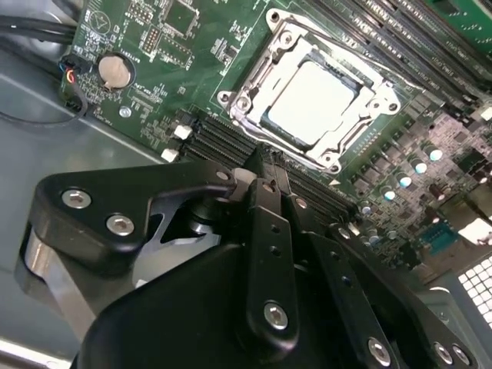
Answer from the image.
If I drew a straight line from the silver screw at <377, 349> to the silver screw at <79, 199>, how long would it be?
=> approx 7.4 cm
